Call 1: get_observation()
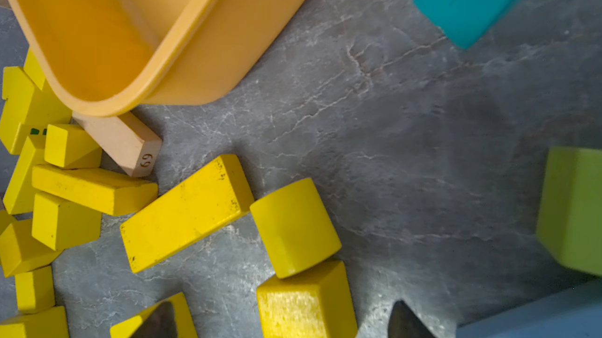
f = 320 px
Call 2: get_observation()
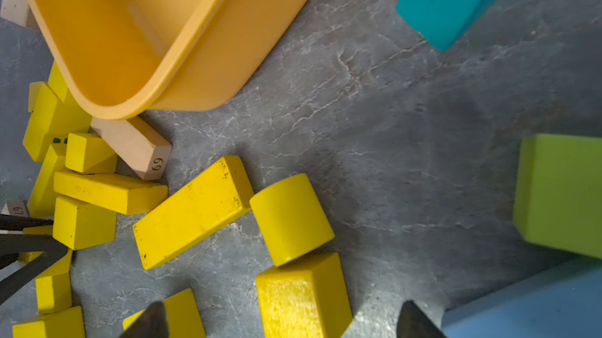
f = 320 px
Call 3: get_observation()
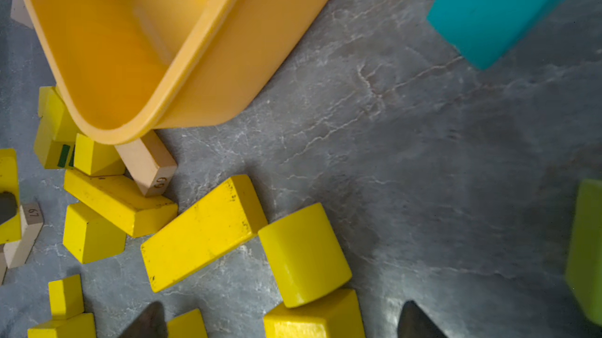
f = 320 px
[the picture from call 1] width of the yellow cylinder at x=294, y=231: 0.029m
